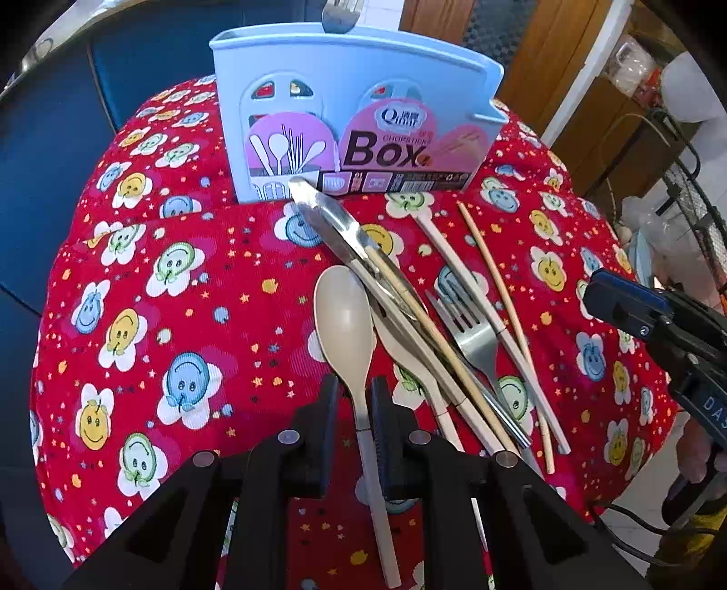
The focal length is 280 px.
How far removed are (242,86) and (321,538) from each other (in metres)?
0.220

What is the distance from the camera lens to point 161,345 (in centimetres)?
12.4

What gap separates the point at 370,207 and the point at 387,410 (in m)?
0.131

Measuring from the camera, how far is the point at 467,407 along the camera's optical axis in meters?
0.121

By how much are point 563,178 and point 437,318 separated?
12.42 inches

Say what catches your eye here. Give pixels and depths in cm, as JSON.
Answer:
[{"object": "red flowered tablecloth", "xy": [181, 295], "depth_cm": 13.6}, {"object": "beige spoon", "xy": [343, 317], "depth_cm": 13.7}, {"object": "light blue utensil box", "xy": [355, 113], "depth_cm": 12.2}, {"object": "metal knife", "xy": [331, 223], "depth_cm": 14.8}, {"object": "metal fork", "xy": [472, 331], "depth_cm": 14.2}]

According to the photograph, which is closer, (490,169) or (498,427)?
(498,427)

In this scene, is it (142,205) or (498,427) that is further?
(142,205)

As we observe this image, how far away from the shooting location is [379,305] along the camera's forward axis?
145 millimetres

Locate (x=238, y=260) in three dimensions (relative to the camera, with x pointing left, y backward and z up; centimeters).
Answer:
(6.8, -14.8, 2.9)

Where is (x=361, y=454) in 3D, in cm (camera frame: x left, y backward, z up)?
(-0.2, -11.6, -6.5)

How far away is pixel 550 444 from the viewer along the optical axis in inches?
4.81

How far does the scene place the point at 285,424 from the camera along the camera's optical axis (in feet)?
0.391

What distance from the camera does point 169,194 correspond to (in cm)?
17.5

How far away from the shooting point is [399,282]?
0.136 meters

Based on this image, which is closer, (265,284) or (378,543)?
(378,543)

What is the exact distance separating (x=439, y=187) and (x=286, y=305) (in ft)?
0.483

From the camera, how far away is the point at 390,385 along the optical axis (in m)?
0.131
